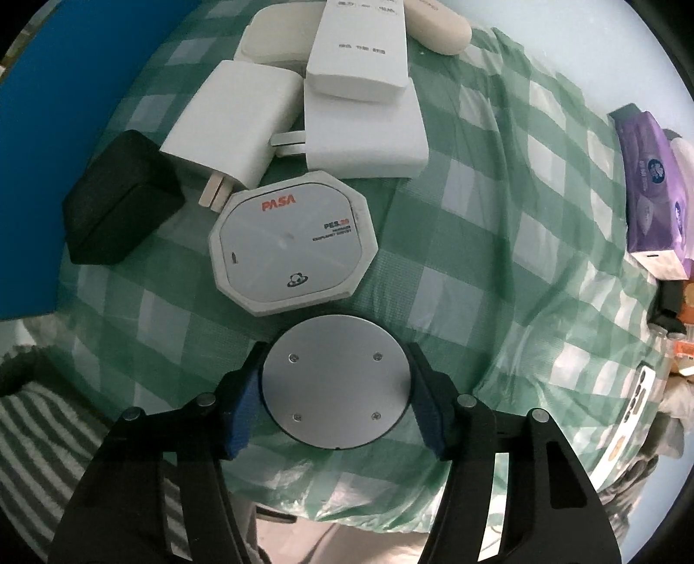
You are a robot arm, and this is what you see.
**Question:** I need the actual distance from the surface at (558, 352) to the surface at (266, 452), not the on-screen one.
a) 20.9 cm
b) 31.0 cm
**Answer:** a)

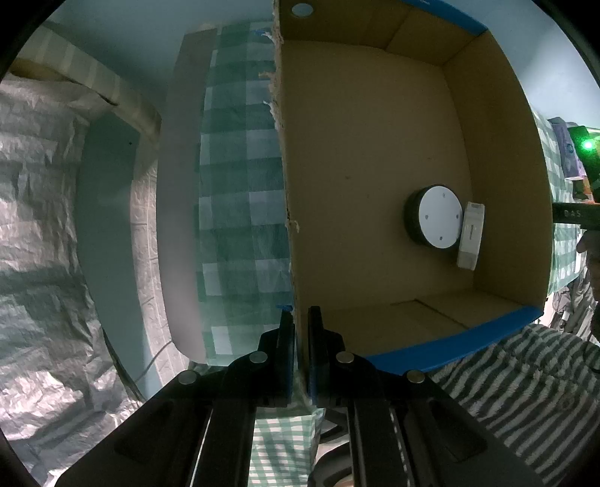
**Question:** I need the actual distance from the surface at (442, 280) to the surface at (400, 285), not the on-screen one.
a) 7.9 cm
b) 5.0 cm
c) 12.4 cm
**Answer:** b)

